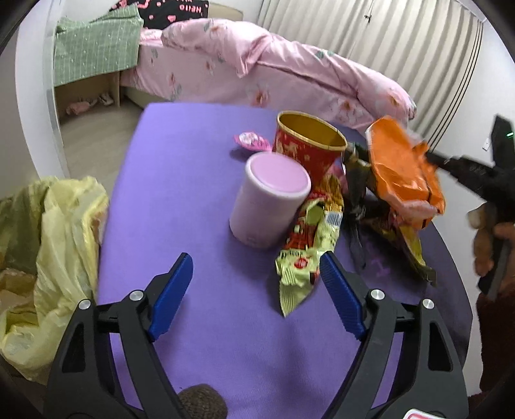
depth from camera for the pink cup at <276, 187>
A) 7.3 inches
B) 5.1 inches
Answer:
B
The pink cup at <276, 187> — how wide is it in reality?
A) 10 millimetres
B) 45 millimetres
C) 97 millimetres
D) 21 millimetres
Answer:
B
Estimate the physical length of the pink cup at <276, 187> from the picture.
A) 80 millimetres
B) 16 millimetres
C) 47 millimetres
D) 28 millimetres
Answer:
A
